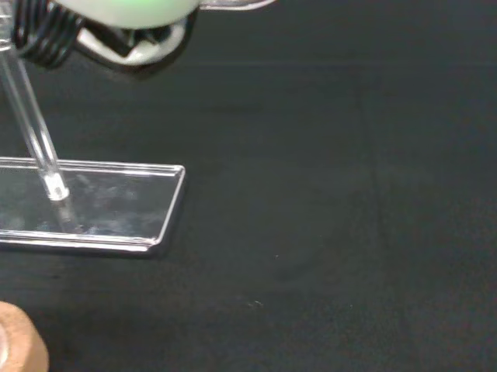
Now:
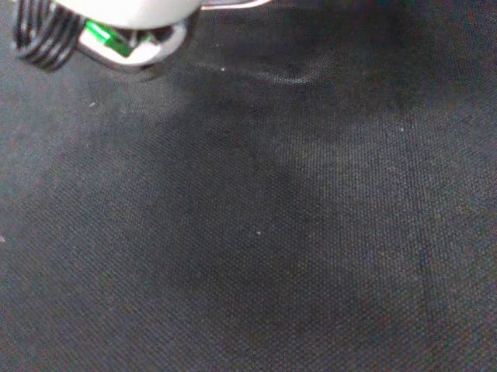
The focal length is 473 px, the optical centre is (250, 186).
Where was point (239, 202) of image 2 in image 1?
[345, 291]
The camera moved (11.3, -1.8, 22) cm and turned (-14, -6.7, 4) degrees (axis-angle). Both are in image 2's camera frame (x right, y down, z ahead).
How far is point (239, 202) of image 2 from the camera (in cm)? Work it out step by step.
In image 1: (345, 291)
Lens distortion: small
With the camera's turn undone = (345, 291) rotated by (14, 6.7, -4) degrees = (405, 166)
Parallax in x = 405 - 239 = 166 px
Pixels from centre = 405 - 250 = 155 px
Depth = (focal length * move right - pixels from centre * move ahead) / parallax = (473 * 11.3 - 155 * 22) / 166 = (5344.9 - 3410) / 166 = 1934.9 / 166 = 11.7 cm
